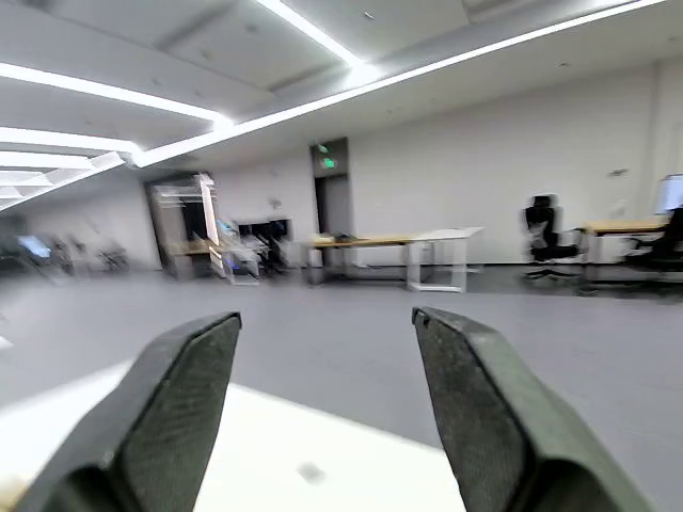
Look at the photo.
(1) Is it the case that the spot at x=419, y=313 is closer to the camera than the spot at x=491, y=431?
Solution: no
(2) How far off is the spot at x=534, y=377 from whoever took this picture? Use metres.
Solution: 0.063 metres
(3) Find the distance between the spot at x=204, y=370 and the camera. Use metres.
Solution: 0.076 metres
